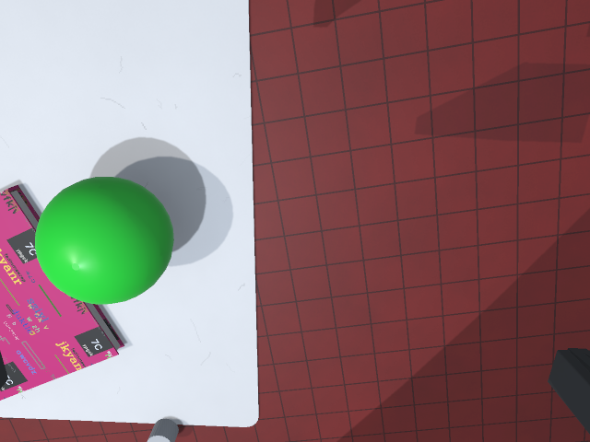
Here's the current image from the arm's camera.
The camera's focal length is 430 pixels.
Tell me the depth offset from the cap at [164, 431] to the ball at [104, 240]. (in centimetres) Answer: -10.1 centimeters.
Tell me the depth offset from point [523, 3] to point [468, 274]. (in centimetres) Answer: 4.8 centimeters.
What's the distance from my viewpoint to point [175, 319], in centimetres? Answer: 27.5 centimeters.
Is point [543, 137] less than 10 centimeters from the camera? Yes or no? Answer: No.
